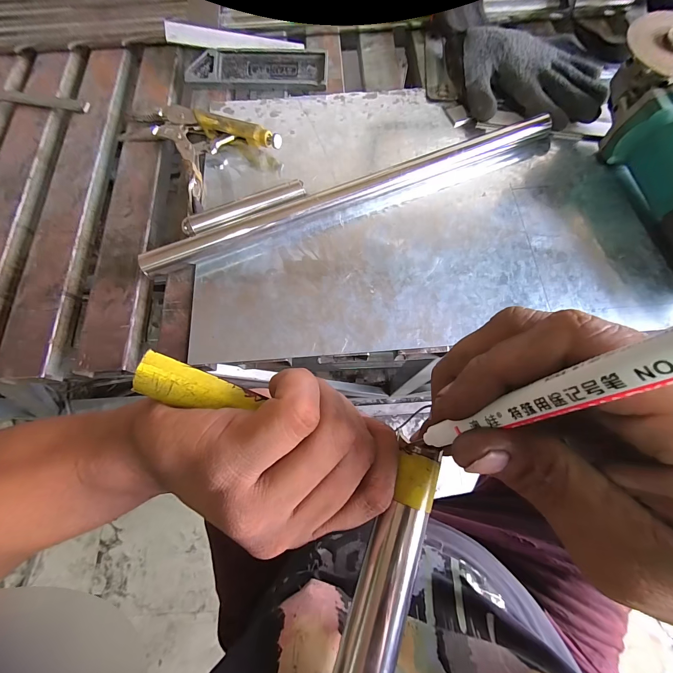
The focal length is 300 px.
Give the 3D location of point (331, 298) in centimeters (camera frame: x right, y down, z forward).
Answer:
(-0.5, -3.7, 30.0)

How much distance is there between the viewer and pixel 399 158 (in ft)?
1.159

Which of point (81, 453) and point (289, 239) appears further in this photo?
point (289, 239)

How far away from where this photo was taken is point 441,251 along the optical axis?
0.315 meters

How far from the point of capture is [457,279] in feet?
0.999

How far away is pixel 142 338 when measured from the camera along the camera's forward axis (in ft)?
1.014

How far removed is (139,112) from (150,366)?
1.374 ft

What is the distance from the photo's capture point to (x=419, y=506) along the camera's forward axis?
15.1 centimetres

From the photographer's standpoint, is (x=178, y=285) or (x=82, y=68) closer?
(x=178, y=285)

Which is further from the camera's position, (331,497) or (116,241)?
(116,241)

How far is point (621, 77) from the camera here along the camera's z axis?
1.037ft

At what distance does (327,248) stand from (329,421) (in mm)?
231

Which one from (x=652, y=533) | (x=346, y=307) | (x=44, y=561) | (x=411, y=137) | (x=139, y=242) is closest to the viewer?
(x=652, y=533)

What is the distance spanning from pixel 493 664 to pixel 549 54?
619 millimetres

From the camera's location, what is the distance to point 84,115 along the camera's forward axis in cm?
38.0

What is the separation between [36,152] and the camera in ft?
1.205

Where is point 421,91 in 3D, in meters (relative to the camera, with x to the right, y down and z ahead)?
(0.107, -0.311, 0.385)

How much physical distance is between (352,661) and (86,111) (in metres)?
0.585

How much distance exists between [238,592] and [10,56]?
0.862 meters

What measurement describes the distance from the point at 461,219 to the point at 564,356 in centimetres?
28.0

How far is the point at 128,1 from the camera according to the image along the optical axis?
16.37 inches

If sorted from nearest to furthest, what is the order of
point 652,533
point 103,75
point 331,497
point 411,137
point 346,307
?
point 652,533 → point 331,497 → point 346,307 → point 411,137 → point 103,75

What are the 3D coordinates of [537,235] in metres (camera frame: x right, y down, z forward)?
(0.210, -0.105, 0.317)
